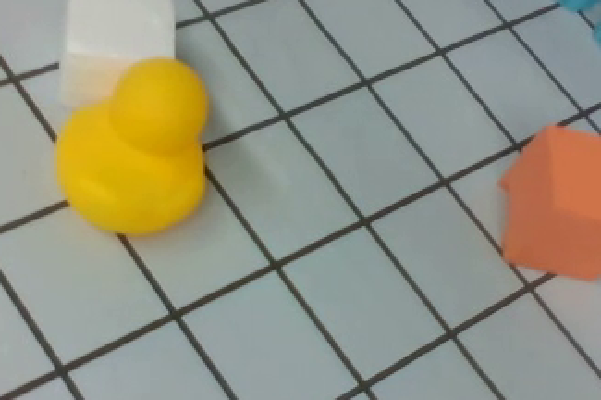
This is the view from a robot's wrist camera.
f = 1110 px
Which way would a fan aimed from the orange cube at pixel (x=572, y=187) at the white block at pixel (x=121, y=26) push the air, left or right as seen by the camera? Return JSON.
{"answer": "left"}
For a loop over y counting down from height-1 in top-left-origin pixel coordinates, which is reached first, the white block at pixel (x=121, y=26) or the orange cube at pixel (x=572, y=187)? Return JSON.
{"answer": "the orange cube"}
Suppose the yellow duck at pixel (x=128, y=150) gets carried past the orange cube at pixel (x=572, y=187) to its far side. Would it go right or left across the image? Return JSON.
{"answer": "right"}
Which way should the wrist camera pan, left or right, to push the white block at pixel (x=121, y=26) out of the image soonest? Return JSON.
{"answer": "right"}
